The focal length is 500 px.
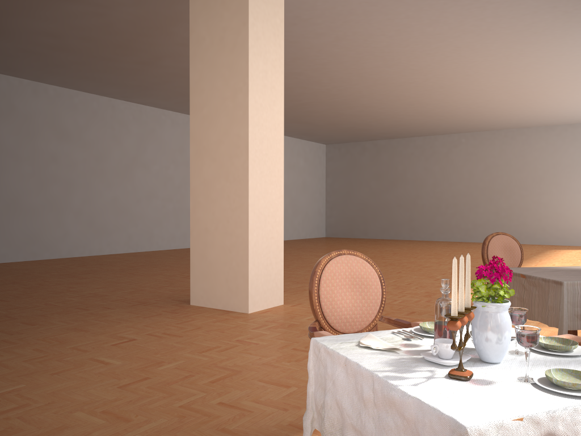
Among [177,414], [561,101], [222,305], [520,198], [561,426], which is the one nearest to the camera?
[561,426]

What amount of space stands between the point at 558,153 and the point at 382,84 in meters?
8.64

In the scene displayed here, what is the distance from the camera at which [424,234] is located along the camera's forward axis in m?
19.4

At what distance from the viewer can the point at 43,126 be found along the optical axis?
11414 millimetres

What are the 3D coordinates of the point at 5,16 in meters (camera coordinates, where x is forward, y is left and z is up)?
(7.47, 4.23, 3.09)

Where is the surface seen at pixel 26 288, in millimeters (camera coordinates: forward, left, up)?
(7186, 3764, -921)

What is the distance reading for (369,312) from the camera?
2334 mm

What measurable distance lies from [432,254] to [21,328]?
1056 cm

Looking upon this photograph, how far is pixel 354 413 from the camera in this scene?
1439mm

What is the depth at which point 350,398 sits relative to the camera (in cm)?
147

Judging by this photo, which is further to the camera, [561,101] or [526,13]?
[561,101]

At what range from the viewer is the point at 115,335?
14.7 feet

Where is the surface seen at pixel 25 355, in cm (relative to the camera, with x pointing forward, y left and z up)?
(386, 204, -101)

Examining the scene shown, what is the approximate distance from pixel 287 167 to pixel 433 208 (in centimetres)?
578

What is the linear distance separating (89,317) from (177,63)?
20.3 ft

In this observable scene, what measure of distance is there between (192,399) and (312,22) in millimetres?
6340

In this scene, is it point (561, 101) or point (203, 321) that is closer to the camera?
point (203, 321)

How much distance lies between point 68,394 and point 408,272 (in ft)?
23.4

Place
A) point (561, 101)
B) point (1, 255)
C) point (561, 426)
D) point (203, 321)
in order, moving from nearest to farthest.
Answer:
point (561, 426) → point (203, 321) → point (1, 255) → point (561, 101)

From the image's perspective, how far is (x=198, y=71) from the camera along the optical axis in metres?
5.82

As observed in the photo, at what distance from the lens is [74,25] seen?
7.86 metres

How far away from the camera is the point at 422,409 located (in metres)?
1.15

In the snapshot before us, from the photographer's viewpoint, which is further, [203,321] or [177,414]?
[203,321]
